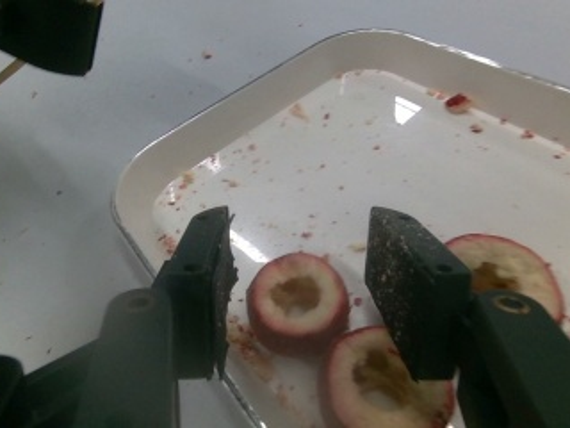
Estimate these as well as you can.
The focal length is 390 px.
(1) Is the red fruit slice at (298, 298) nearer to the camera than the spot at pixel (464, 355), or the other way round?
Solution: the spot at pixel (464, 355)
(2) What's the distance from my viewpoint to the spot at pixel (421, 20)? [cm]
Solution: 21.8 centimeters
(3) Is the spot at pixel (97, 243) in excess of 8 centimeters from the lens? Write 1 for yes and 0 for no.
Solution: 1
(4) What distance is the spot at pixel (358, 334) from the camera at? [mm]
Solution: 94 millimeters
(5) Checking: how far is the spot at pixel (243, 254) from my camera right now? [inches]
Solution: 5.3 inches
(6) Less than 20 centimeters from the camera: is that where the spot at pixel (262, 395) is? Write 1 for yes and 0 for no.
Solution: 1
